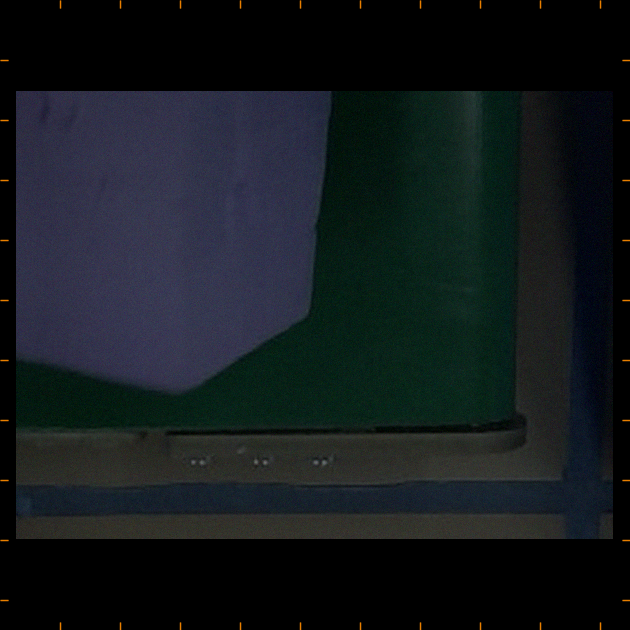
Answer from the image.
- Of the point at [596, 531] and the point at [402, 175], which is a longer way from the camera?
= point at [596, 531]
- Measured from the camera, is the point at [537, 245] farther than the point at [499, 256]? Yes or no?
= Yes
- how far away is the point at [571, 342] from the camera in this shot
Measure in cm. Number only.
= 30
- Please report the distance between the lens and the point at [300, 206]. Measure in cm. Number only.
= 22
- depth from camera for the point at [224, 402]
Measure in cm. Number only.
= 23
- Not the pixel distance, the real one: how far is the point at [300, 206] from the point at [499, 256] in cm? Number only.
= 4
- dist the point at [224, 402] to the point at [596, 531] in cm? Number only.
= 14
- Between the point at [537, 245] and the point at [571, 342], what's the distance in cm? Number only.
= 3
